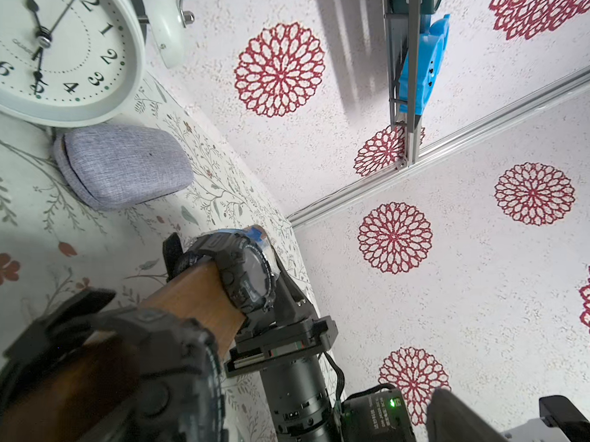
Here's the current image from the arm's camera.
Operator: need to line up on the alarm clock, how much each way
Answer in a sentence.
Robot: The horizontal and vertical correction to target the alarm clock is 14.0cm left and 10.5cm up.
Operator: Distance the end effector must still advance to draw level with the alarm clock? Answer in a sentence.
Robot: Depth-wise, along the approach, the alarm clock lies in front of the fingers by 12.2cm.
